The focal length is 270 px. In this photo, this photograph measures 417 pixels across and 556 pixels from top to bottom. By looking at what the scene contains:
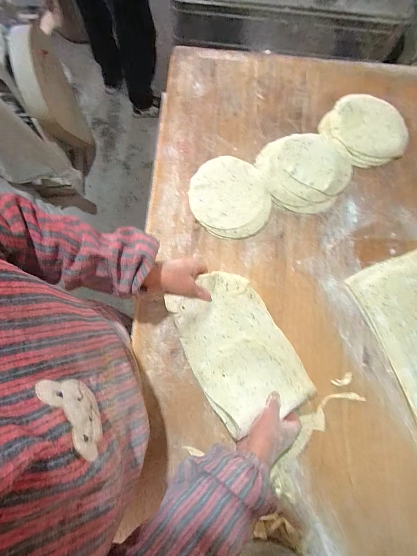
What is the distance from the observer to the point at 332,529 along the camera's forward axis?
0.437 metres

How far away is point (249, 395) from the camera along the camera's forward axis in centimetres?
44.1

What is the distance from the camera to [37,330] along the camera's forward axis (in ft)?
0.715

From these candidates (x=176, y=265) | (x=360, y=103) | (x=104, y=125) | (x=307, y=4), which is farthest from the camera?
(x=104, y=125)

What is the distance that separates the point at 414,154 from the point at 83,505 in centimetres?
81.6

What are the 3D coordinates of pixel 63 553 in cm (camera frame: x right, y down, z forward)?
(-9.9, 18.7, 17.5)

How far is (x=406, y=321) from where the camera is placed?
0.510 m

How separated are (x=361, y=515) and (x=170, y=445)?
1.083 feet

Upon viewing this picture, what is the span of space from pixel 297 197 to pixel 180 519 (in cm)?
55.0

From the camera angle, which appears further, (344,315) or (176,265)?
(344,315)

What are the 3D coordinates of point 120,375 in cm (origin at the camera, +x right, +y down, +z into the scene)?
(-10.1, 11.2, 30.3)

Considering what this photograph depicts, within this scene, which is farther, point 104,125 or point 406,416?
point 104,125

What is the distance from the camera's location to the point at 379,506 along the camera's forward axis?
17.75 inches

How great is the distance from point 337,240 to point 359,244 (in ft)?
0.139

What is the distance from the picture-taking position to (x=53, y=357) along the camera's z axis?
9.00 inches

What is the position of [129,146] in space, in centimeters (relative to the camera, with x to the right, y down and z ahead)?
(-48.3, -79.5, 163.9)

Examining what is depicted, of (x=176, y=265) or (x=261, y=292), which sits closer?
(x=176, y=265)

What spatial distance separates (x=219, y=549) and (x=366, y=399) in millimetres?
341

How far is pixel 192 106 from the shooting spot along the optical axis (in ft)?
2.031

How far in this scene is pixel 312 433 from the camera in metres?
0.466

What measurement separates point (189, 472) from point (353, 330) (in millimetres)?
370

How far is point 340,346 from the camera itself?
0.507 m

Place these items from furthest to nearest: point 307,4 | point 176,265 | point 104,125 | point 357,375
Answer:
1. point 104,125
2. point 307,4
3. point 357,375
4. point 176,265
